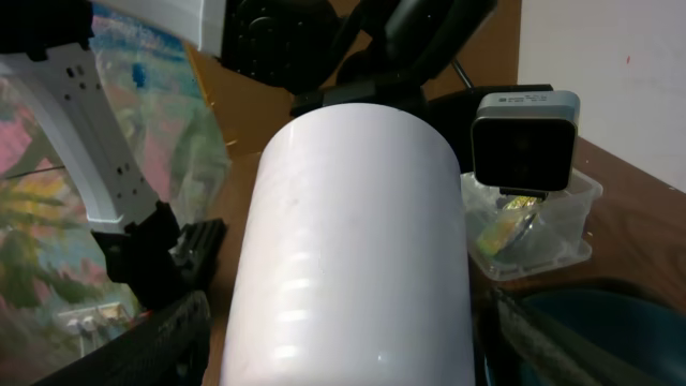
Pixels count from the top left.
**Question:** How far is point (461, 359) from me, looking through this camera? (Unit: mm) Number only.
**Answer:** 76

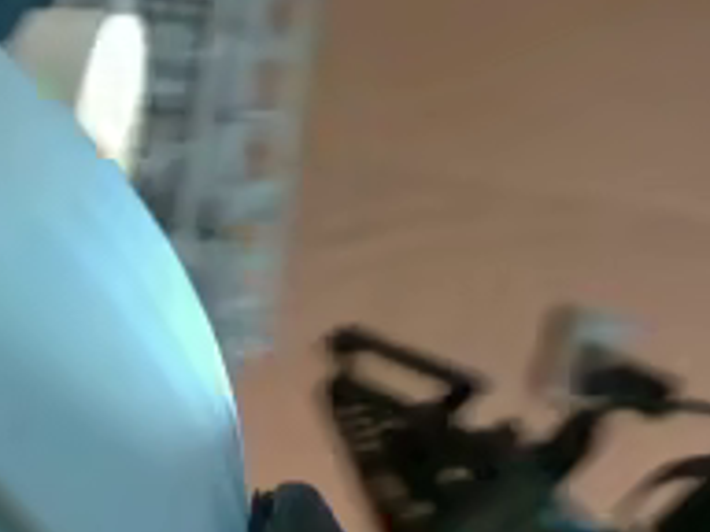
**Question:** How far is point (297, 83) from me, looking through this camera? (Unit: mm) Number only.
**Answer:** 1064

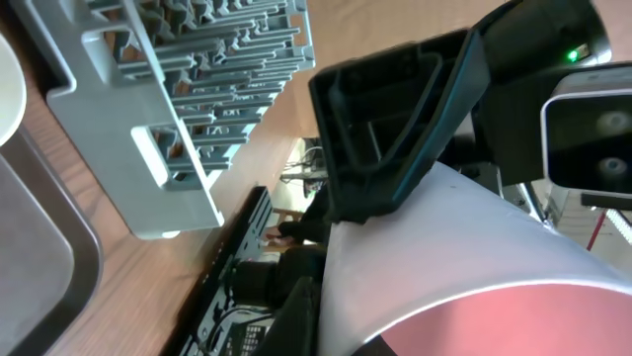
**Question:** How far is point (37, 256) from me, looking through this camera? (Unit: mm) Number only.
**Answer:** 233

